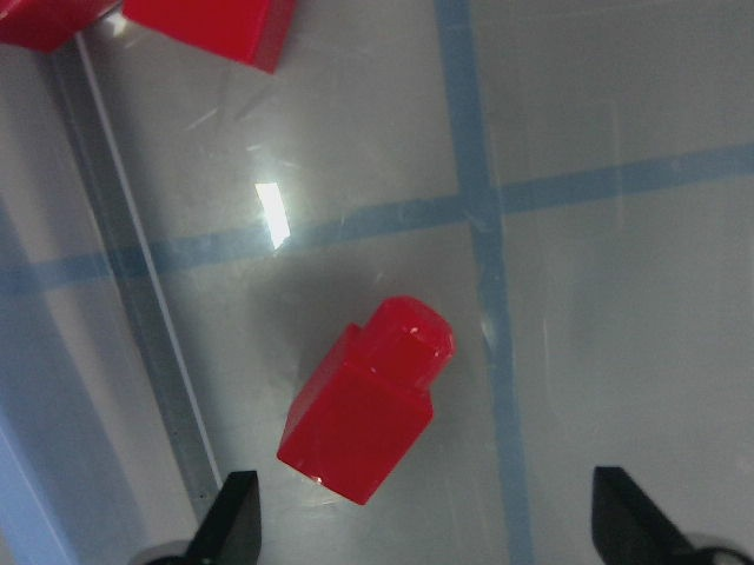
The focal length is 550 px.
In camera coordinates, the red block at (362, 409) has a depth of 15.6 cm.
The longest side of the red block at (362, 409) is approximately 6.0 cm.
